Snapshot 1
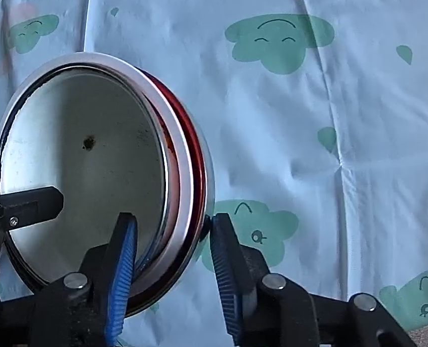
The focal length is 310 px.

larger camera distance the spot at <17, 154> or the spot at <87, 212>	spot at <87, 212>
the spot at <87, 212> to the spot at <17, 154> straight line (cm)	5
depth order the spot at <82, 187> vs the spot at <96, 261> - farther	spot at <82, 187>
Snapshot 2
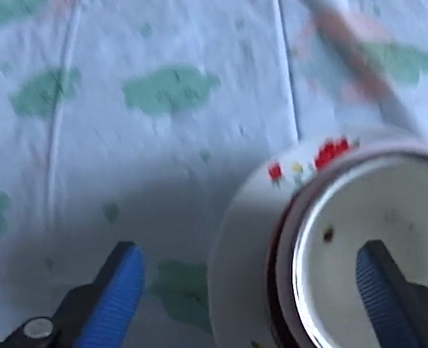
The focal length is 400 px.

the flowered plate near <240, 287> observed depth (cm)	21
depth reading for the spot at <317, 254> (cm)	21
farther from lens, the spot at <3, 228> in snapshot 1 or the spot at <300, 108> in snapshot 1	spot at <300, 108> in snapshot 1
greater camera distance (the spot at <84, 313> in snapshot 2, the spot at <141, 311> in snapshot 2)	spot at <141, 311> in snapshot 2
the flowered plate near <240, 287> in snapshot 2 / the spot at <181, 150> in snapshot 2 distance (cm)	11
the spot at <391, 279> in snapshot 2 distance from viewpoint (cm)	9
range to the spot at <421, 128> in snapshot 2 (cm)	27
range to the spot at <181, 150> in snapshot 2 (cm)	28
